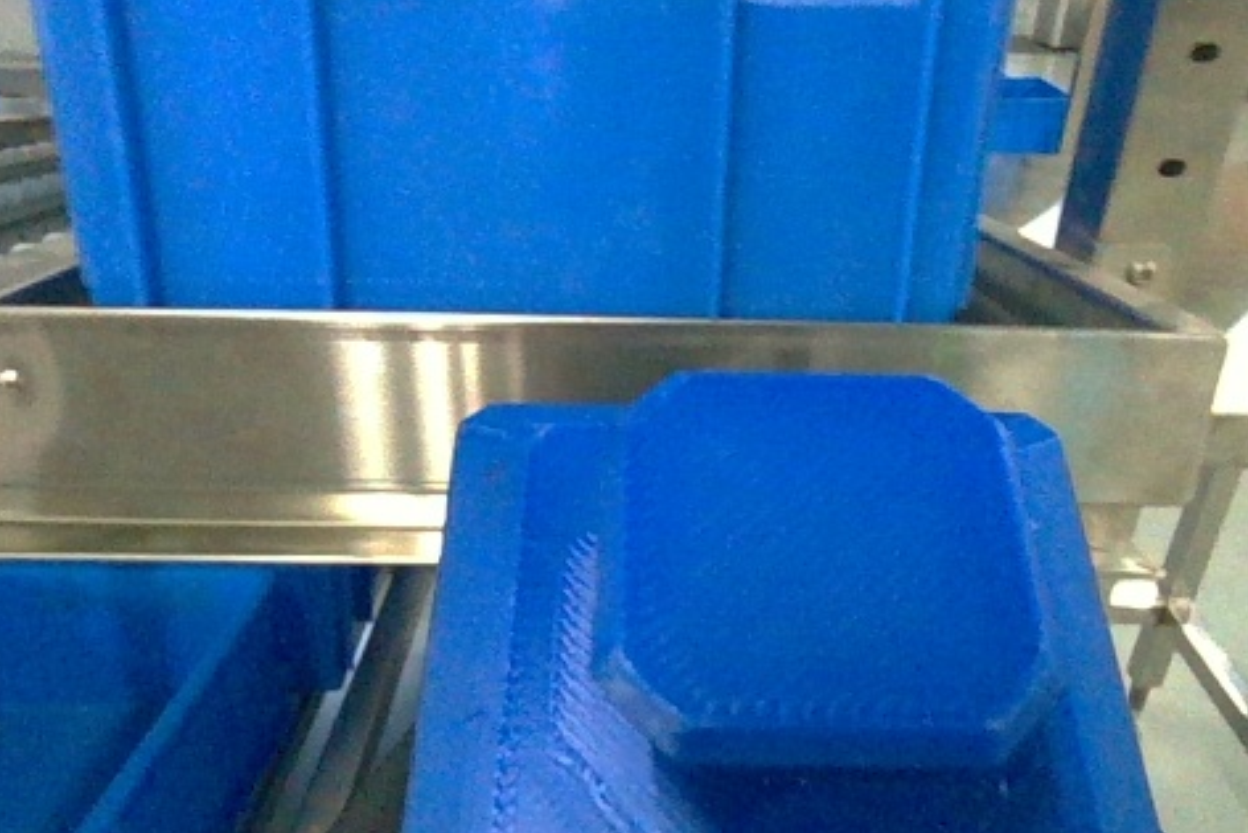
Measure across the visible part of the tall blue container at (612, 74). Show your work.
Real size ≈ 31.0 cm
Edges: (48, 74), (998, 74)
Apparent size = 998 − 48 = 950 px
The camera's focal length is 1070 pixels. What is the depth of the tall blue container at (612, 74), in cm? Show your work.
Depth = focal length × real size / apparent size = 1070 × 31.0 / 950 = 34.9 cm
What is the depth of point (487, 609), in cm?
6.6
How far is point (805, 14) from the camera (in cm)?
33.9
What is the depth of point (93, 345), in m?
0.365
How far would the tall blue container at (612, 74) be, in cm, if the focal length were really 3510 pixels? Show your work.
Depth = focal length × real size / apparent size = 3510 × 31.0 / 950 = 114.5 cm
